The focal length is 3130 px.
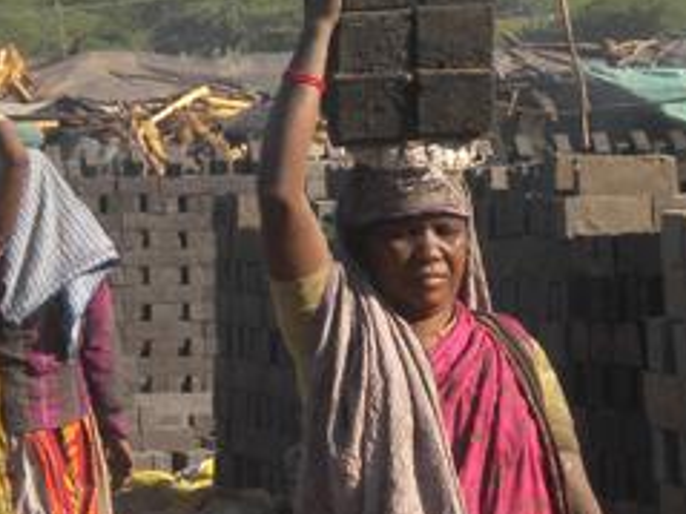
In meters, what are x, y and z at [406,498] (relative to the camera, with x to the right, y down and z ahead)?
(0.09, 0.36, 4.69)

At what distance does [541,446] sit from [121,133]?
2253cm

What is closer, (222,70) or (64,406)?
(64,406)

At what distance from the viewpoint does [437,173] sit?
4.87 meters

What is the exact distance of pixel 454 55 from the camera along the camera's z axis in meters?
5.54

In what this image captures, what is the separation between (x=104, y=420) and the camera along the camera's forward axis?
32.4 feet

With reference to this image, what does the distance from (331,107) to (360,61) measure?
0.10 metres

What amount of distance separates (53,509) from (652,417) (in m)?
2.35

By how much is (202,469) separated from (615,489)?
6.58 metres

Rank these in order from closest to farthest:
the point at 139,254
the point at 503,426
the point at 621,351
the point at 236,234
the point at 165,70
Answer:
the point at 503,426, the point at 621,351, the point at 236,234, the point at 139,254, the point at 165,70

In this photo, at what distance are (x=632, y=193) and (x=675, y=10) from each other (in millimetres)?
43976

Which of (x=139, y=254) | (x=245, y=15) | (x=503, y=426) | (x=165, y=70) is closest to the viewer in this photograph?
(x=503, y=426)

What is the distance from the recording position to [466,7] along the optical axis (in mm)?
5572

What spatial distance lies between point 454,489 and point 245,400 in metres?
8.27

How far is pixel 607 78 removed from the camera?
2962 cm

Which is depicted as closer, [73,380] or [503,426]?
[503,426]

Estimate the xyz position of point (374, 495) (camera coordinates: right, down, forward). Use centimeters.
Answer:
(5, 36, 472)

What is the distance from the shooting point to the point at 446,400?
4.80 metres

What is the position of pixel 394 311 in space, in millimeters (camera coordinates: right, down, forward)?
(80, 84, 4843)

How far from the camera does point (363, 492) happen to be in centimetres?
474

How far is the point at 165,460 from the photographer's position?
16.8m

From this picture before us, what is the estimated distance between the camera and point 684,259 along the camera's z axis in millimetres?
7699

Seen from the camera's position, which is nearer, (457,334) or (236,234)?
(457,334)
